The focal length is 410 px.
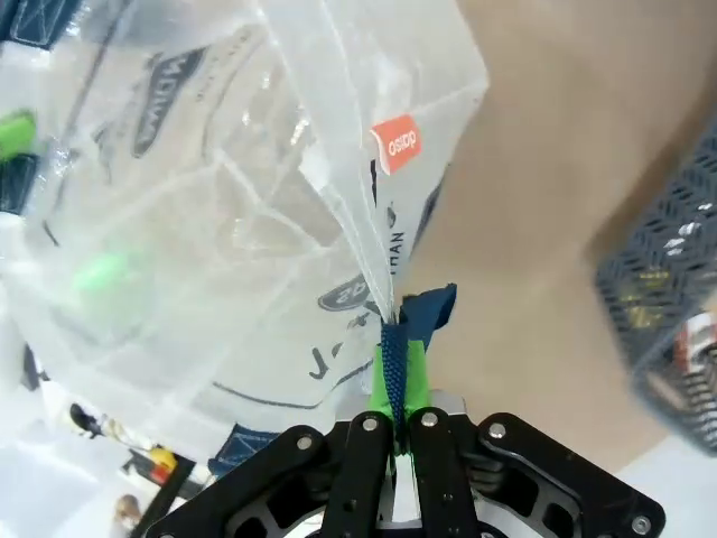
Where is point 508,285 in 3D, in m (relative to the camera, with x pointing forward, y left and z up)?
(0.408, -0.155, -0.009)

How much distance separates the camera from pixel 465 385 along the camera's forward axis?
0.485 meters

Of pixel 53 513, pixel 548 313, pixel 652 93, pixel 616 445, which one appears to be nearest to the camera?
pixel 652 93

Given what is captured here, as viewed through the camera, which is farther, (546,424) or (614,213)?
(546,424)

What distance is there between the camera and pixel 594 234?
14.09 inches

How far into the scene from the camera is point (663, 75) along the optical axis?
26.5 cm

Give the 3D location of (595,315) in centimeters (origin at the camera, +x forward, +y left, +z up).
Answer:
(39.9, -26.1, -4.4)

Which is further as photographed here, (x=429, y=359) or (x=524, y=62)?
(x=429, y=359)

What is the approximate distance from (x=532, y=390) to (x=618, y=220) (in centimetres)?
23.8

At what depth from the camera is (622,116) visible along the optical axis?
297 millimetres

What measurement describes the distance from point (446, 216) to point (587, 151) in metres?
0.152

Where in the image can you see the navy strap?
[394, 370]

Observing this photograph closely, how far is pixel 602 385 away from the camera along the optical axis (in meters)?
0.441

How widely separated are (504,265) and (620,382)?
23.7cm

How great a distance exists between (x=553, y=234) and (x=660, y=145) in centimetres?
14.5

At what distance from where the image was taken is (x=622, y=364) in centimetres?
41.9

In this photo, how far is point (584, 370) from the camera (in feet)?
1.431

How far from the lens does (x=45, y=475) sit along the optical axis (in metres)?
0.764
